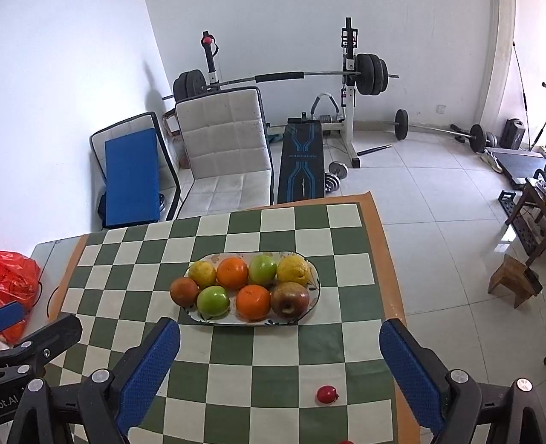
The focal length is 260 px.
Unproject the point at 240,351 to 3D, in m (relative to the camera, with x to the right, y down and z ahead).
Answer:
(-0.057, 0.221, 0.410)

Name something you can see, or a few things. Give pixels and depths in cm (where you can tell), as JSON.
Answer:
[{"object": "wooden stool", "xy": [515, 284]}, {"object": "oval white plate", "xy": [315, 295], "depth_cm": 44.0}]

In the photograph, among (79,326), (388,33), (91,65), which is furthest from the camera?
(388,33)

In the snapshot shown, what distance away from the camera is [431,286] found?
1.14 meters

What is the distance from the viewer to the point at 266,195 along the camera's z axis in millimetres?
1106

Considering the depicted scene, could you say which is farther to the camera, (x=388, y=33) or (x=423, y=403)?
(x=388, y=33)

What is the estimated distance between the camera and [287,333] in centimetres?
42.3

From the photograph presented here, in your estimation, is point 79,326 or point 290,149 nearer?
point 79,326

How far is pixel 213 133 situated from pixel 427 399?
1.20m

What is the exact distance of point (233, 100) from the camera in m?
1.02

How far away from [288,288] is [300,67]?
6.514ft

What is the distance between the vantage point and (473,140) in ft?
6.14

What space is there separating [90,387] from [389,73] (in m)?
2.42

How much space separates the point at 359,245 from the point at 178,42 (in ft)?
6.89

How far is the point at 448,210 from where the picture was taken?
1.46 m

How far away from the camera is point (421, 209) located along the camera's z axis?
1.49 m

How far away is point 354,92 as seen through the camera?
170.9 centimetres

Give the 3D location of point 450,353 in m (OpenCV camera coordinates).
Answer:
(0.811, 0.579, 0.881)
